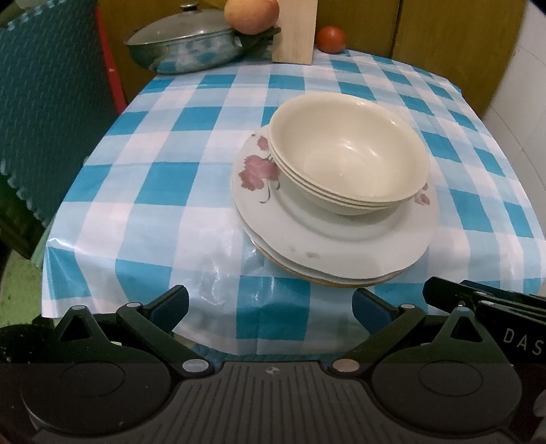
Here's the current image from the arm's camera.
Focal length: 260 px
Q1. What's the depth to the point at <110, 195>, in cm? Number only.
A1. 21.2

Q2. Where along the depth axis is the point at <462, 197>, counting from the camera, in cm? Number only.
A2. 22.5

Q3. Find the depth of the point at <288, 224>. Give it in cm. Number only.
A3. 16.8

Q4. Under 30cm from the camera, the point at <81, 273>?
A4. yes

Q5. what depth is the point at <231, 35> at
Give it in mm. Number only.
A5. 298

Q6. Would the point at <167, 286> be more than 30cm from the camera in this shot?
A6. no

